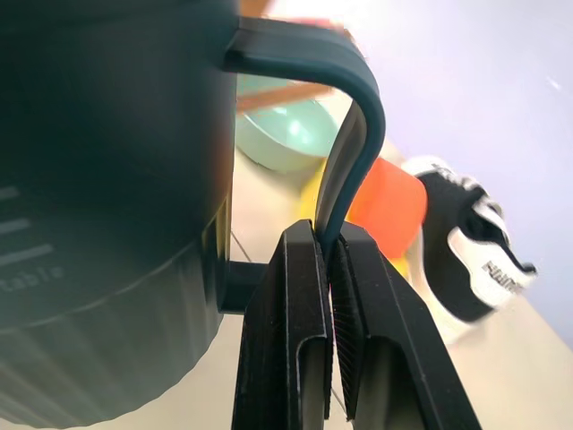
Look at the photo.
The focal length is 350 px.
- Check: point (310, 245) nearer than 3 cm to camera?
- no
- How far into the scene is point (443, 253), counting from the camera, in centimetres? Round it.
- approximately 32 cm
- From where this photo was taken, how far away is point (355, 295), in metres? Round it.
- approximately 0.06 m
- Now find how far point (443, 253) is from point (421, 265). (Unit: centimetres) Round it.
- approximately 2 cm
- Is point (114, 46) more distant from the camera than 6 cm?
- no
